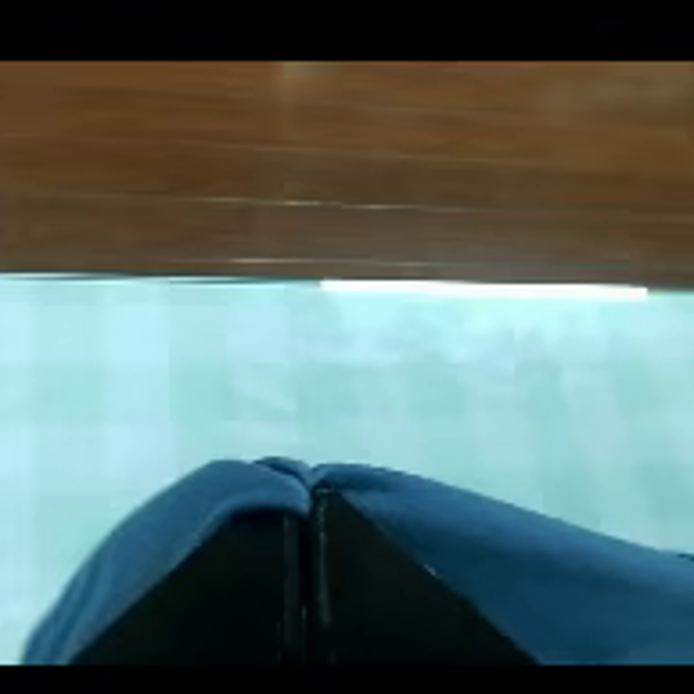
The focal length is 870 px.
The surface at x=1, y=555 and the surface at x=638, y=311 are 18 inches apart.
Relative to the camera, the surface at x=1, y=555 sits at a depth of 17 inches.
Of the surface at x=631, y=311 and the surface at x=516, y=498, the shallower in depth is the surface at x=516, y=498.
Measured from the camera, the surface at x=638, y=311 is 25 inches away.
